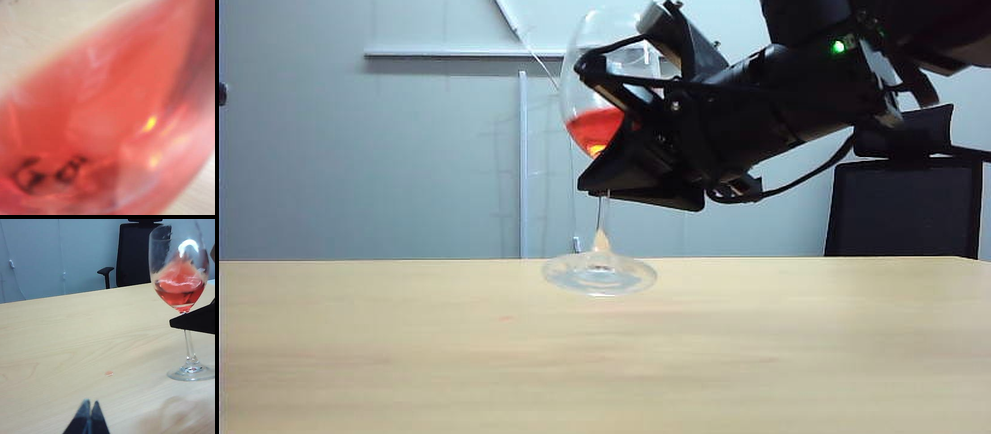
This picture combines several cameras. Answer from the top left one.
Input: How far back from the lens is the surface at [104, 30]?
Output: 40.3 cm.
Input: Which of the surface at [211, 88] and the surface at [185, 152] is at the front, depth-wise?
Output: The surface at [185, 152].
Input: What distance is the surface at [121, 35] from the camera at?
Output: 37.8 cm.
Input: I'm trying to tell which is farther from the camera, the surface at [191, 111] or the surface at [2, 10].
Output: The surface at [2, 10].
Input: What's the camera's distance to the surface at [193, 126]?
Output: 23.7 cm.
